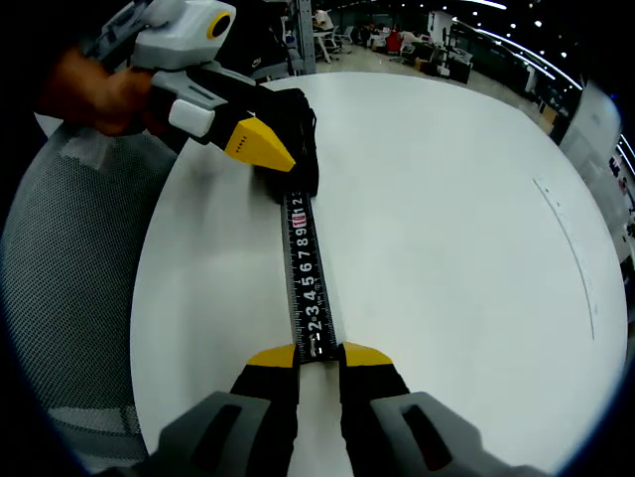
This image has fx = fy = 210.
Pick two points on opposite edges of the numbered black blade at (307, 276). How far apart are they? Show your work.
Actual span ≈ 2.4 cm
Edges: (287, 280), (323, 274)
Span in the image = √((323 - 287)² + (280 - 274)²) = 36 px
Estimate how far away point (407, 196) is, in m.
0.183
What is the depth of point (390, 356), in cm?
11.9
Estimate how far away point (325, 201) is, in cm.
18.4
